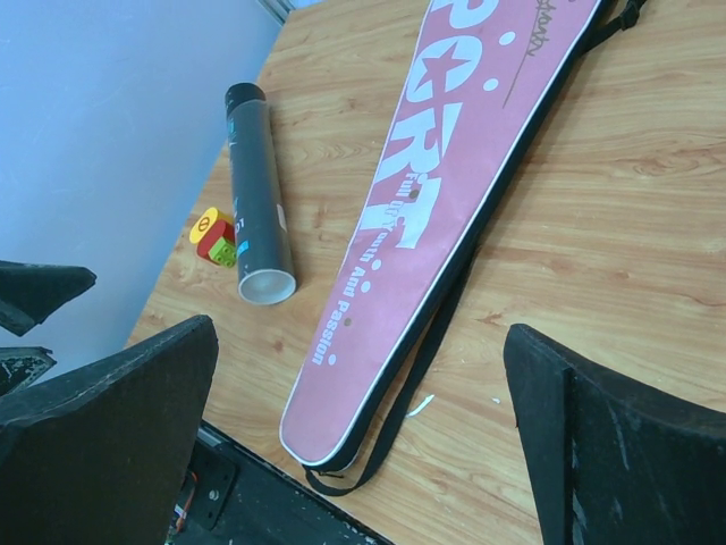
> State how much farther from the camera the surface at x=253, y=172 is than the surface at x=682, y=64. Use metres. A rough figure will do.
Approx. 0.24 m.
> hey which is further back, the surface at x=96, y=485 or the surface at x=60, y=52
The surface at x=60, y=52.
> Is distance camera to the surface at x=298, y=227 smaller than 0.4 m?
No.
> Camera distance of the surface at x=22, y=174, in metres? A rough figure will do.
Approx. 0.68 m.
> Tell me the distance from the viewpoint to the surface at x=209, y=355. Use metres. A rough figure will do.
Approx. 0.15 m.
